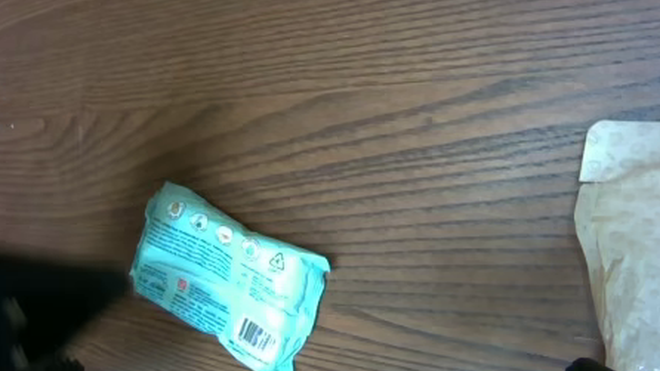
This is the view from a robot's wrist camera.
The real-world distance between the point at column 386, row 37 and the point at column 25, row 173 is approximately 333mm.
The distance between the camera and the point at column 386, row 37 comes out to 262mm.
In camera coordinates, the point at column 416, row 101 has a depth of 252mm.
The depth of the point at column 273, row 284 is 267mm.
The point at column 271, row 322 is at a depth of 269mm.
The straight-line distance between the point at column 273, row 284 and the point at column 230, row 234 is 41mm.
